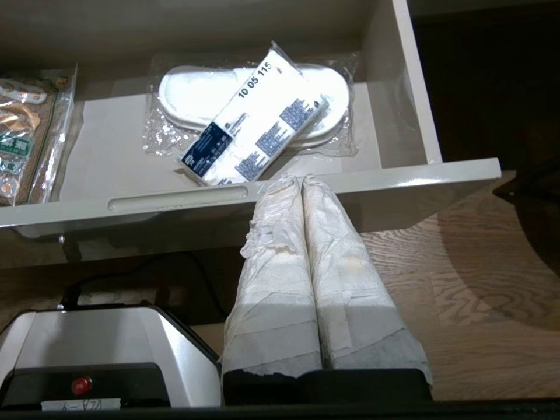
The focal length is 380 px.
<question>Camera-to-spot at (146, 349) range? No need to be exact.</question>
<answer>25 in</answer>
<question>Is the camera more than 41 in away from the spot at (103, 366)? Yes or no?</question>
<answer>No</answer>
<question>Report the depth value at the spot at (443, 35). No need to be exact.</question>
<answer>38 in</answer>
<question>Tell me the distance from the camera to the spot at (64, 18). No need to be exact.</question>
<answer>18 in</answer>
<question>how far away is the spot at (430, 271) from the camera in this shot
No need to be exact.</question>
<answer>33 in</answer>
